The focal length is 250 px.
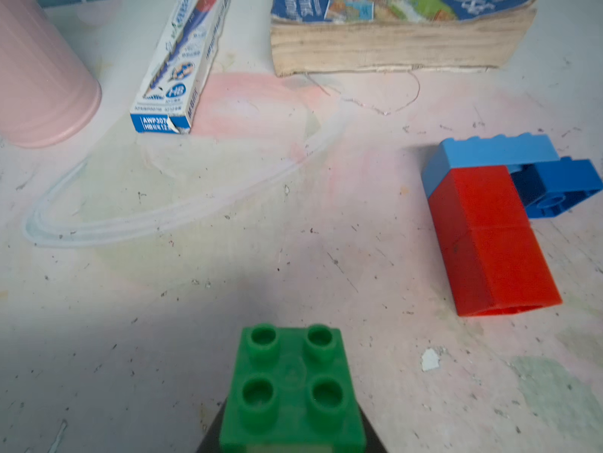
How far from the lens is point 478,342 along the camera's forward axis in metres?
0.146

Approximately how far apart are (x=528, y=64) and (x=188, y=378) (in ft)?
1.157

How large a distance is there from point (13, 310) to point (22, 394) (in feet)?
0.171

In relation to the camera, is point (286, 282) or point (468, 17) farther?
point (468, 17)

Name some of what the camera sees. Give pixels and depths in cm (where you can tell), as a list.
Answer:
- pink cup (13, 70): 17.4 cm
- green square brick (290, 388)

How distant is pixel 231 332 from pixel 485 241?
148mm

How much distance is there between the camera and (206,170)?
0.198m

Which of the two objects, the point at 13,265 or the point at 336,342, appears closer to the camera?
the point at 336,342

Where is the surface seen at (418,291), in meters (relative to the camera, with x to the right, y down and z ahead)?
(0.071, 0.038, 0.158)

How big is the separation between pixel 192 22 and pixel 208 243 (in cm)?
21.3

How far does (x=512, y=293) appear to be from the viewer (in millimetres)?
126

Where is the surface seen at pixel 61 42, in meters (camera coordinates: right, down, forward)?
(-0.193, -0.138, 0.204)

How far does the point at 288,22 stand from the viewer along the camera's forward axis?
8.22 inches

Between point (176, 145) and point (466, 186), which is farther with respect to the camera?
point (176, 145)

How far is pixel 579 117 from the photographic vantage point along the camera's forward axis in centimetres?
21.5

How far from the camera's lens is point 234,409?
59mm

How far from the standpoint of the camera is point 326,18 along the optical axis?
0.211 meters

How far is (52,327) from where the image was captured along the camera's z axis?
0.492ft
